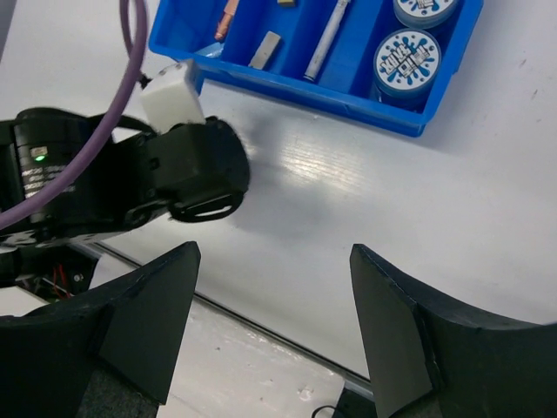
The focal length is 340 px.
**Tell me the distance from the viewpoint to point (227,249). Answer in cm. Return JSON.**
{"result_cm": 47.0}

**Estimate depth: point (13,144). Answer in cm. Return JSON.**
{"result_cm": 19.6}

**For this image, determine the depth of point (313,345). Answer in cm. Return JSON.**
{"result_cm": 43.1}

